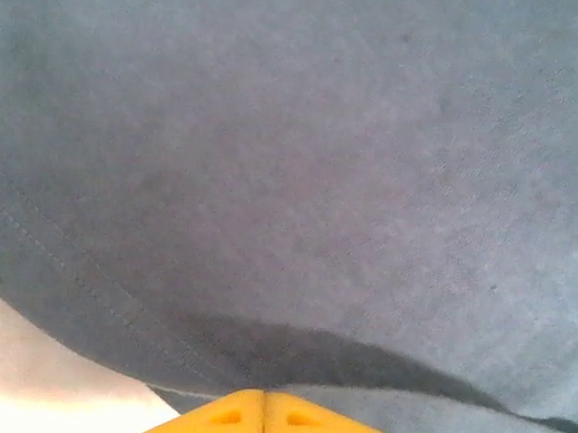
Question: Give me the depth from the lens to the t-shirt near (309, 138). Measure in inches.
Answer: 5.1 in

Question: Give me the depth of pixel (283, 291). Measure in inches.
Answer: 5.1 in

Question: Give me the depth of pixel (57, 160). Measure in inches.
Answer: 5.0 in

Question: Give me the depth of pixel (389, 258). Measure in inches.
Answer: 5.2 in

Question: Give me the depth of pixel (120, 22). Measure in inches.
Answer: 4.9 in

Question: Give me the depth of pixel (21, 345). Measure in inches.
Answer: 5.0 in

